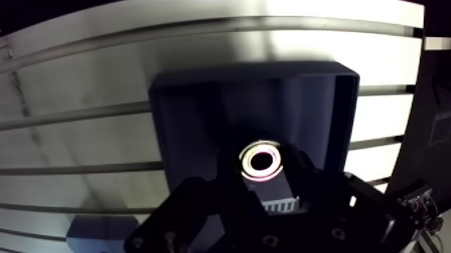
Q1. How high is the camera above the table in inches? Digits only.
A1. 6.4

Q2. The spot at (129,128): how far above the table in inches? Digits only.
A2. 0.0

